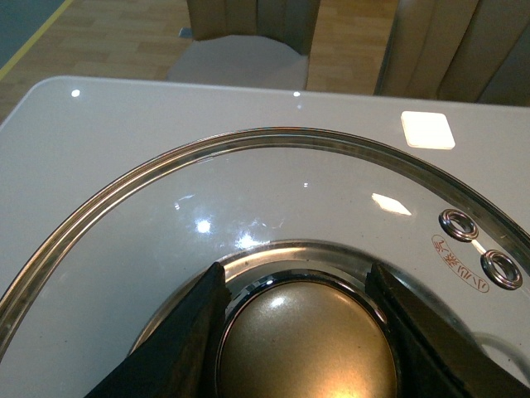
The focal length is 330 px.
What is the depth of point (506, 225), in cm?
15.0
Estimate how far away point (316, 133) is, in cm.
18.8
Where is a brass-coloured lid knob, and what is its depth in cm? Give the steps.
Location: (308, 357)
Endpoints: (225, 339), (386, 339)
Size in pixels = 386 - 225 = 161 px
Physical size ≈ 3.9 cm
Depth = focal length * physical size / size in pixels = 330 * 3.9 / 161 = 8.0 cm
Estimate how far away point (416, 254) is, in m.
0.155
